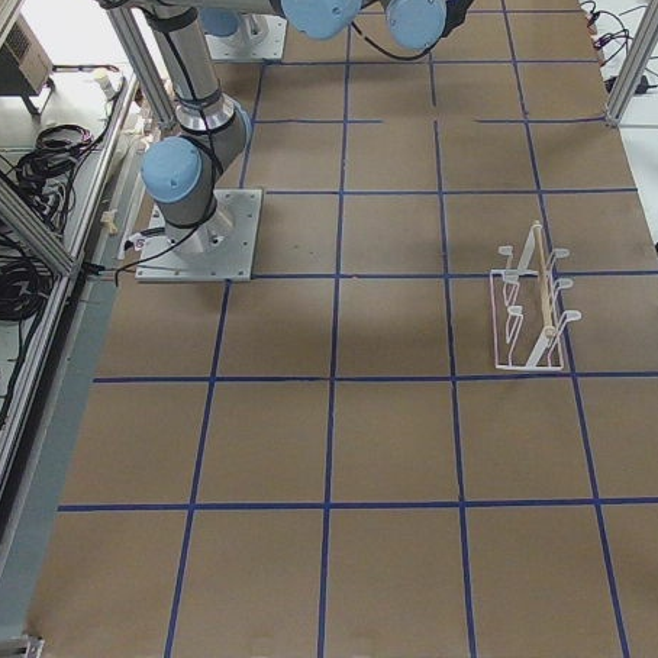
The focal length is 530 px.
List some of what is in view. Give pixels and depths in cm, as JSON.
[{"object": "white wire cup rack", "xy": [529, 321], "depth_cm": 111.8}, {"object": "aluminium frame post", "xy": [642, 51], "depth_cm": 121.8}]
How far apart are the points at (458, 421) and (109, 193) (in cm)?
193.1
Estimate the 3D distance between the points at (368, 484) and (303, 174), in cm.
76.7
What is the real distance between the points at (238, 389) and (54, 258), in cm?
127.9
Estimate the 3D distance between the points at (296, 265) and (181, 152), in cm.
32.6
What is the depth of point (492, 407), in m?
1.030
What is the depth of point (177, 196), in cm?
103.8
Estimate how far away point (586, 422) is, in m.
1.014
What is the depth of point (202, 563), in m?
0.901
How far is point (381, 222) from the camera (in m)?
1.257
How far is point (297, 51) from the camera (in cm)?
156.6
